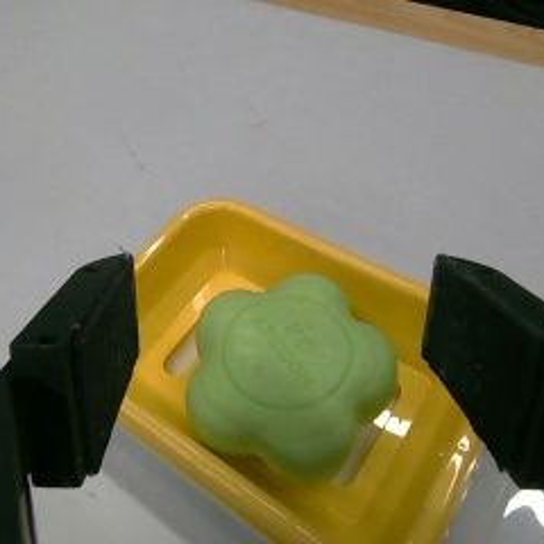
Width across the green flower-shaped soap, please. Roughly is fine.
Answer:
6 cm
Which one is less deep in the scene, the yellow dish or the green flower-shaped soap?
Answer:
the green flower-shaped soap
